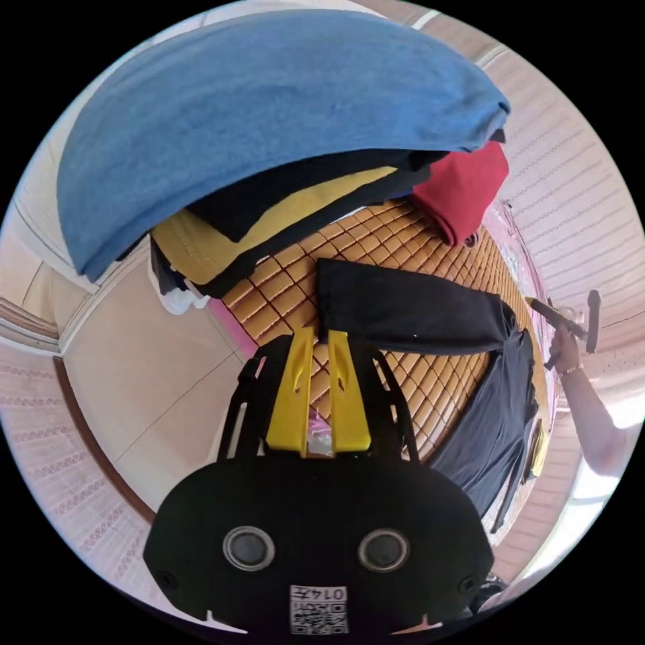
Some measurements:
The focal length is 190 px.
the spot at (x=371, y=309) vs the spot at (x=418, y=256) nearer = spot at (x=371, y=309)
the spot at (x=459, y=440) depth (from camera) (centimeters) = 26.4
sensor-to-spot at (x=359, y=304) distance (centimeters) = 23.9
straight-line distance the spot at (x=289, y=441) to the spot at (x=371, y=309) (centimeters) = 20.9
